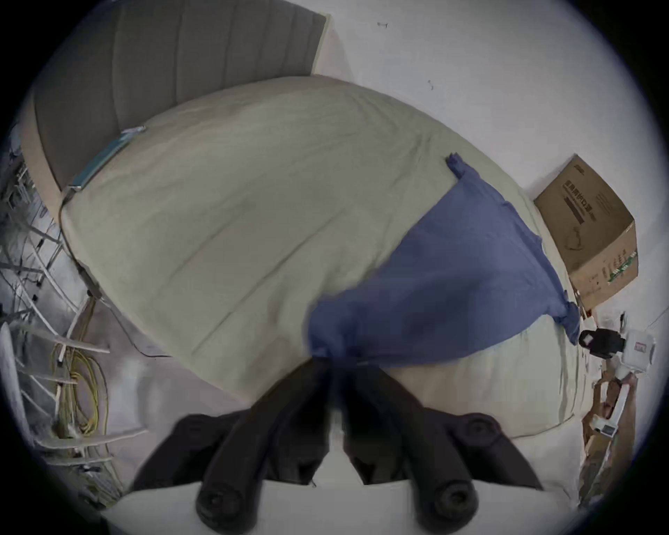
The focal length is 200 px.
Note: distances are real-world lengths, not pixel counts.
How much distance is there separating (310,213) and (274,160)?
9.2 cm

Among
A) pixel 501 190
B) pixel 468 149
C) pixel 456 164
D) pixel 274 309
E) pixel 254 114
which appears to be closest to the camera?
pixel 274 309

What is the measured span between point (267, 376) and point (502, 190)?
2.471 ft

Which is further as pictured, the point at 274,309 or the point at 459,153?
the point at 459,153

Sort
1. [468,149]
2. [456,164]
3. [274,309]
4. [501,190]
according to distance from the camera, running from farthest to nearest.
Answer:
[468,149]
[501,190]
[456,164]
[274,309]

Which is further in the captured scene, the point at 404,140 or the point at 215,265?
the point at 404,140

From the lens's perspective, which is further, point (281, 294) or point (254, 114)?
point (254, 114)

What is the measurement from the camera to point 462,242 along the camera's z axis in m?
0.210

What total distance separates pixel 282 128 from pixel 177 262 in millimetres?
246

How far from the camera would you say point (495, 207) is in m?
0.291

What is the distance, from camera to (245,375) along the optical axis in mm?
94

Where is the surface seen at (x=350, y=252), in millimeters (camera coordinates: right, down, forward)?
(12, -13, 155)

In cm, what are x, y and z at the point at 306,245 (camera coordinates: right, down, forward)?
(-2.1, -1.8, 14.7)

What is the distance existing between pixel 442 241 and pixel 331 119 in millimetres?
293

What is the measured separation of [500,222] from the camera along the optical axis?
10.64 inches

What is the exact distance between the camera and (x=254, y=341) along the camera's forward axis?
105 millimetres

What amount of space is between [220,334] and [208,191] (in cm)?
13.0

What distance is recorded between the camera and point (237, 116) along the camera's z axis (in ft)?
0.798

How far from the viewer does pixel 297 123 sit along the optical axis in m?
0.262

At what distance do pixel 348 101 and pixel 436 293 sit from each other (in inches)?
21.54

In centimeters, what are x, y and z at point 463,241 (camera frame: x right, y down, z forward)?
(15.9, -3.4, 21.1)

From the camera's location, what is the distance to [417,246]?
0.184m

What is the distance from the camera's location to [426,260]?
17.8 cm
